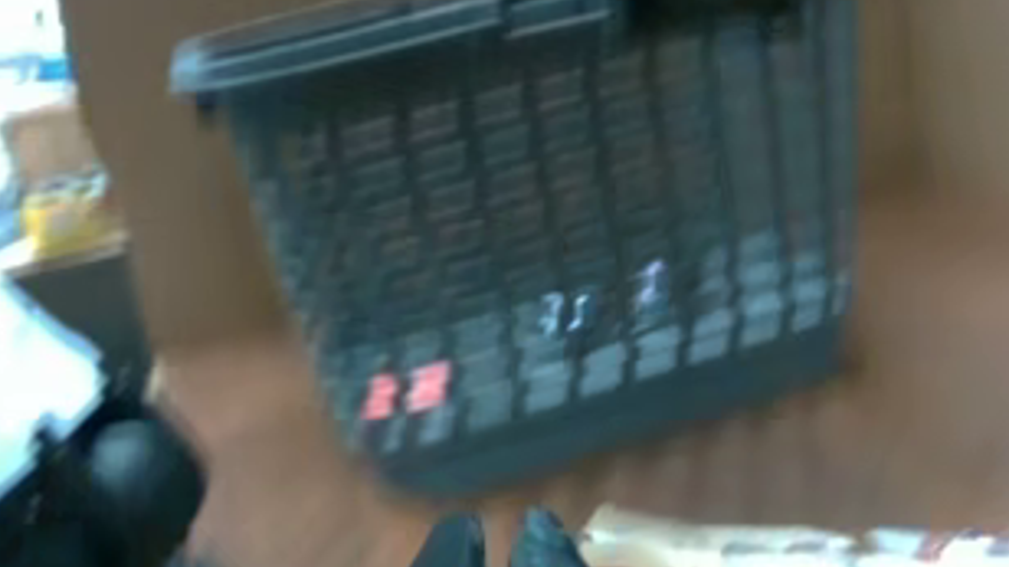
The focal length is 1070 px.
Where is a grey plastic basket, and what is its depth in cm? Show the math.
Position in the image: (552, 185)
Endpoints: (282, 275), (854, 143)
Span in the image = sqrt((854 - 282)^2 + (275 - 143)^2) = 587 px
Actual span ≈ 34.4 cm
Distance from the camera = focal length * actual span / span in the image = 1070 * 34.4 / 587 = 62.7 cm
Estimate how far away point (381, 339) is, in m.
0.593
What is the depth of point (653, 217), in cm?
61.6
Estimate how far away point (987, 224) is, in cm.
88.8
